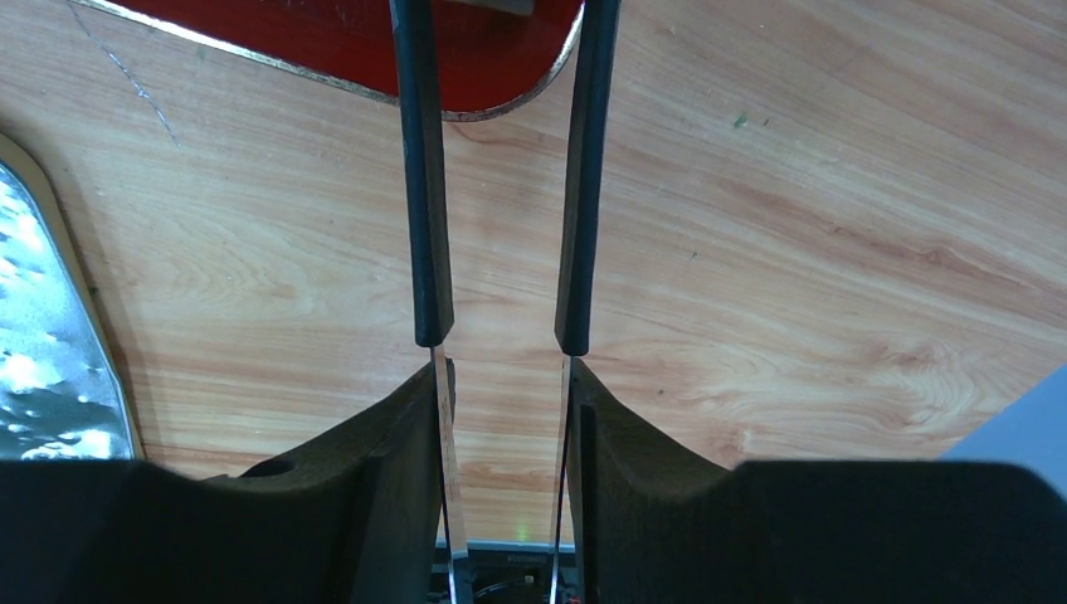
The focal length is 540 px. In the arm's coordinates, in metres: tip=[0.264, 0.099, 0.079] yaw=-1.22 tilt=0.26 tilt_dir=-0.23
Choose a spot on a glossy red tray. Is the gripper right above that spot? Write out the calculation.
Glossy red tray: at (324, 38)
Spot straight below the gripper: (488, 249)
Error right in the image ≈ -0.041 m
Error up in the image ≈ 0.075 m
Image right, in the arm's axes = (cos(yaw), sin(yaw)) = (cos(-1.22), sin(-1.22)) = (0.344, -0.939)
Image up, in the arm's axes = (-sin(yaw), cos(yaw)) = (0.939, 0.344)
Move = error right × image right + error up × image up = -0.041 × (0.344, -0.939) + 0.075 × (0.939, 0.344) = (0.056, 0.064) m
New position = tip + move = (0.264, 0.099) + (0.056, 0.064) = (0.320, 0.163) m
Length of the move = √(0.056² + 0.064²) = 0.085 m
Lined up (within 0.02 m)? 0.085 ≥ 0.02, so no
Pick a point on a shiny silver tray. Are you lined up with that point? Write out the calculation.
Shiny silver tray: at (64, 412)
Spot straight below the gripper: (488, 249)
Error right in the image ≈ -0.174 m
Error up in the image ≈ -0.063 m
Image right, in the arm's axes = (cos(yaw), sin(yaw)) = (cos(-1.22), sin(-1.22)) = (0.344, -0.939)
Image up, in the arm's axes = (-sin(yaw), cos(yaw)) = (0.939, 0.344)
Move = error right × image right + error up × image up = -0.174 × (0.344, -0.939) + (-0.063) × (0.939, 0.344) = (-0.119, 0.142) m
New position = tip + move = (0.264, 0.099) + (-0.119, 0.142) = (0.145, 0.241) m
Length of the move = √((-0.119)² + 0.142²) = 0.185 m
Lined up (within 0.02 m)? 0.185 ≥ 0.02, so no
